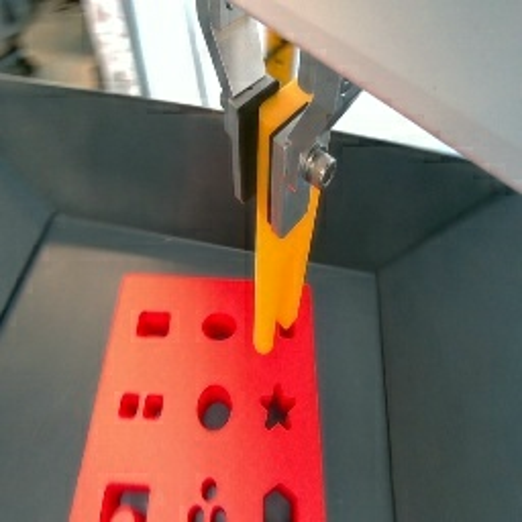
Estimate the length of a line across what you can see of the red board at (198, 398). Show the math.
True size: about 22.8 cm
Edge pixels: (96, 398), (317, 398)
Size in the image = 317 - 96 = 221 px
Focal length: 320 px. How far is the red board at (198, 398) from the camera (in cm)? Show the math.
Depth = focal length * true size / size in the image = 320 * 22.8 / 221 = 33.0 cm
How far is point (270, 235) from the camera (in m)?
0.173
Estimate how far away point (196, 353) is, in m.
0.351
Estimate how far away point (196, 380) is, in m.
0.338
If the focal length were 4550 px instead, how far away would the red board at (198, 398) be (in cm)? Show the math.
Depth = focal length * true size / size in the image = 4550 * 22.8 / 221 = 469.4 cm
